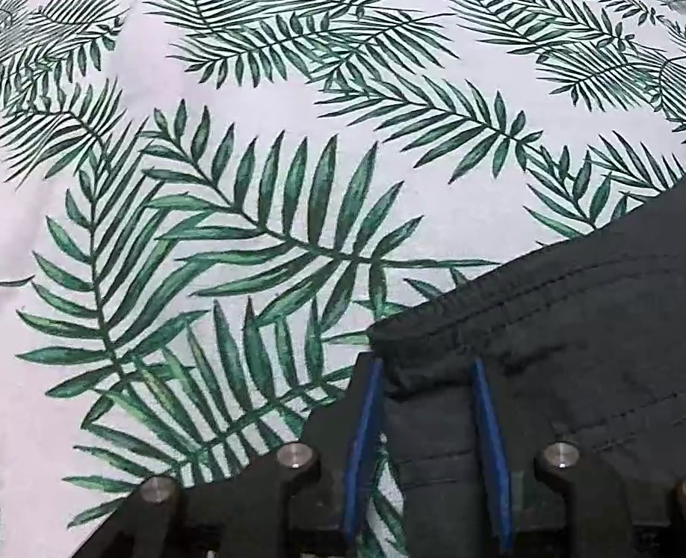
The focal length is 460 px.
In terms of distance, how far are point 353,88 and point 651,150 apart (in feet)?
0.525

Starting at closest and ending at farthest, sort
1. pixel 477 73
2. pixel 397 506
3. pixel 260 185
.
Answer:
pixel 397 506
pixel 260 185
pixel 477 73

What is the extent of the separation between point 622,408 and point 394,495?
7.1cm

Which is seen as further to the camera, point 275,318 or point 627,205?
point 627,205

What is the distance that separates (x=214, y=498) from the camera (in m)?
0.075

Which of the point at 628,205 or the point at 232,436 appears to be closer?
the point at 232,436

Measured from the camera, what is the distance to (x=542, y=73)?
0.742 feet

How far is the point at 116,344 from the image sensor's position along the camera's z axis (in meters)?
0.139

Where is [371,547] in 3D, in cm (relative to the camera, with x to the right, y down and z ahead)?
(0.4, 7.1, 10.8)

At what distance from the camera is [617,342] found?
4.78 inches

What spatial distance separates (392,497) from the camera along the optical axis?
11.3 cm

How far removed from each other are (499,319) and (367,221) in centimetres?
6.3

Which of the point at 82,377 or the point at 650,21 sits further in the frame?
the point at 650,21

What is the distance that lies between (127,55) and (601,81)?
28.1 centimetres

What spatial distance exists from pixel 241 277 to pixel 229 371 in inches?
1.23

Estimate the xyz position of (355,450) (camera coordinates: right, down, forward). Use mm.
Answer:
(1, 33, 84)

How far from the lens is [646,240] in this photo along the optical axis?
0.138m

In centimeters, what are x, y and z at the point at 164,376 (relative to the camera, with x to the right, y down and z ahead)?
(-5.6, 3.0, 13.3)

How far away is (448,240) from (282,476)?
10.9 centimetres

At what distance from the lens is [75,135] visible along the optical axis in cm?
18.8

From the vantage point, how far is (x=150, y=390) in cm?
13.1

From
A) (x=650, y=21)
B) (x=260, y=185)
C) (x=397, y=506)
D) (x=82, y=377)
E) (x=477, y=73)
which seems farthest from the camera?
(x=650, y=21)

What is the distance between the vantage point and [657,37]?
27.5 centimetres
